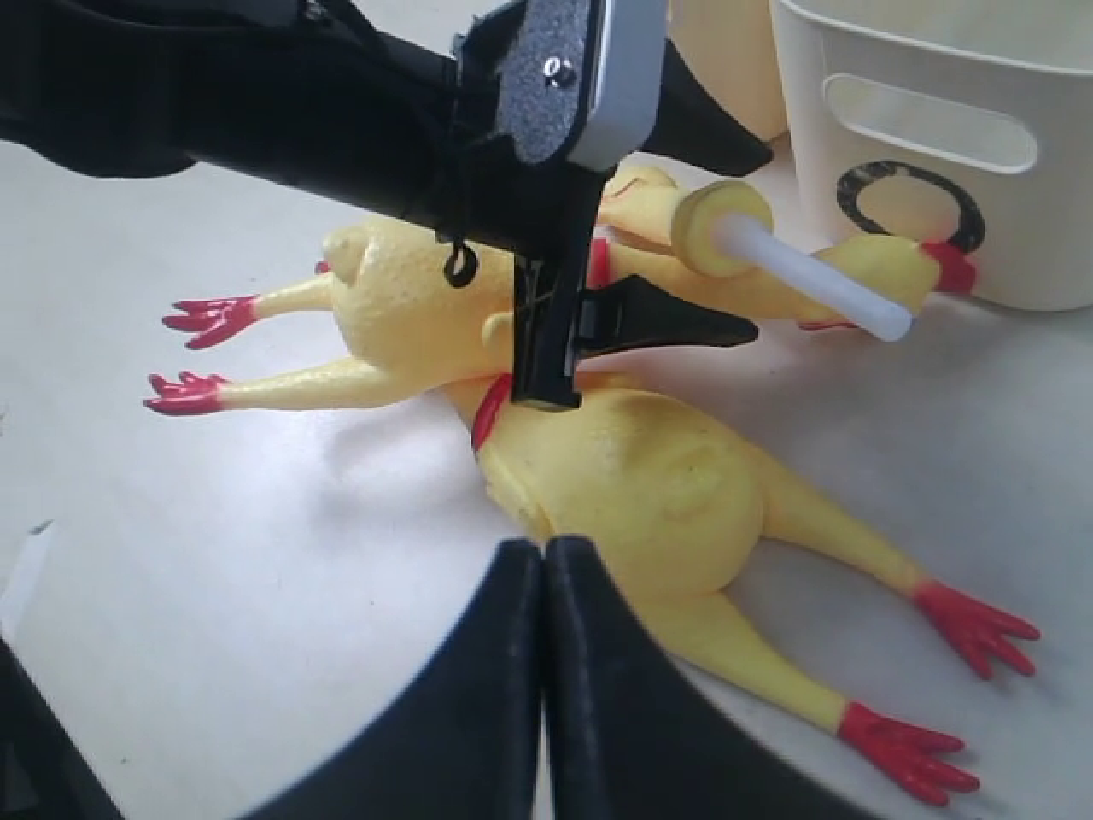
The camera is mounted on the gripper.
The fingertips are 9 inches off the work surface.
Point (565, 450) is 3 inches above the work surface.
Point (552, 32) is 8 inches above the work surface.
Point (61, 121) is 10 inches above the work surface.
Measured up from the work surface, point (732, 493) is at 2 inches.
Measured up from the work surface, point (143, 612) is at 0 inches.
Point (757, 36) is 3 inches above the work surface.
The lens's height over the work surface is 14 inches.
